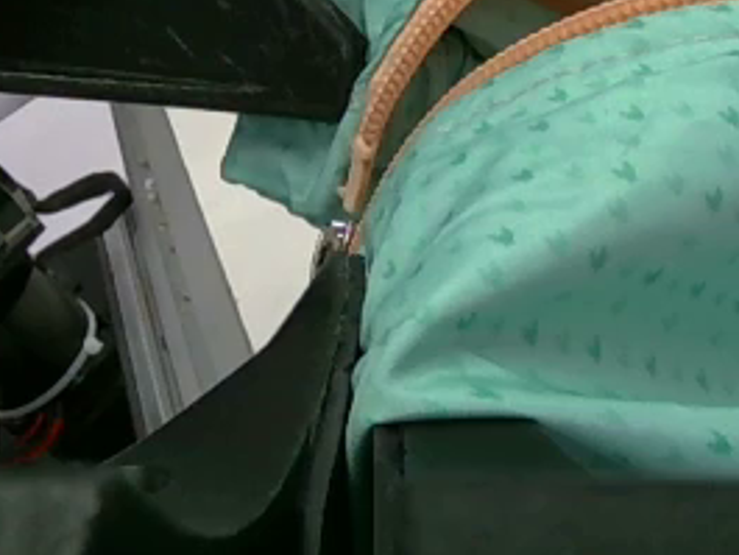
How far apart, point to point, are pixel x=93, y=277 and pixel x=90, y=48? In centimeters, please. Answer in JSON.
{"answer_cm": 42.2}

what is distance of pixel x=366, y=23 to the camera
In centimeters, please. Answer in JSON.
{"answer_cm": 16.7}

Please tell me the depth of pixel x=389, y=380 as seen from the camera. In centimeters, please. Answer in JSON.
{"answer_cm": 10.0}

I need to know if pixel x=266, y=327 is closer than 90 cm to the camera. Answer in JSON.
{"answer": true}

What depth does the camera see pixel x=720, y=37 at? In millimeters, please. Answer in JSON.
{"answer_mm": 119}

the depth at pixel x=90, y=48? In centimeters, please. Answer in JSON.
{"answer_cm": 17.9}

